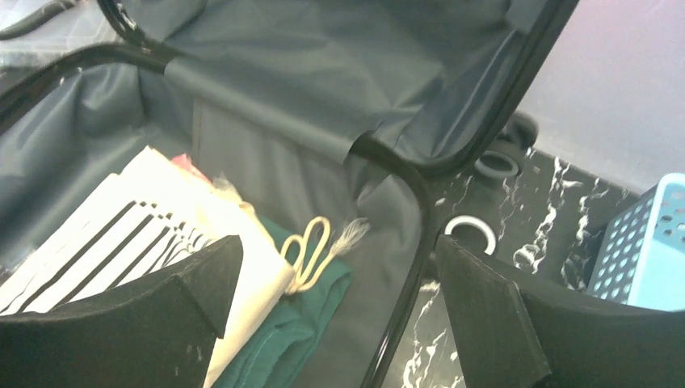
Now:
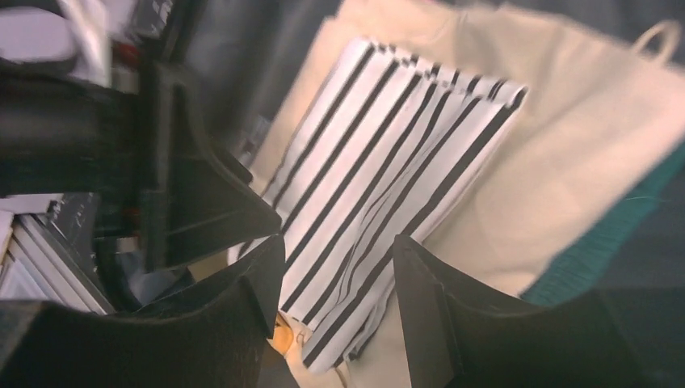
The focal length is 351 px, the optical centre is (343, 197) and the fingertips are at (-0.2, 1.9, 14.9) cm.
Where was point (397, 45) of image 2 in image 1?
[157, 204]
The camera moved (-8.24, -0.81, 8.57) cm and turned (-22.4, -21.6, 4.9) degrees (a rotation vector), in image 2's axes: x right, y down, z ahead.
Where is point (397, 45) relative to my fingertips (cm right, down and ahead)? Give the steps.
In image 1: (157, 204)
Lens distortion: small
With the camera's turn undone = (157, 204) rotated by (22.4, 21.6, -4.9) degrees = (295, 77)
Parallax in x = 295 - 397 = -102 px
Pixels from centre = 295 - 343 = -48 px
Depth = (focal length * move right - pixels from centre * move ahead) / parallax = (351 * (-8.24) - (-48) * 8.57) / (-102) = (-2892.24 - (-411.36)) / (-102) = -2480.88 / (-102) = 24.3 cm
Right of the camera = (x - centre x) * depth / focal length = (397 - 343) * 24.3 / 351 = 3.7 cm
Down from the camera = (y - centre y) * depth / focal length = (45 - 197) * 24.3 / 351 = -10.5 cm
Offset = (right, down, depth) - fingertips = (3.7, -10.5, 24.3) - (-0.2, 1.9, 14.9) = (3.9, -12.4, 9.4) cm
Between the fingers? no
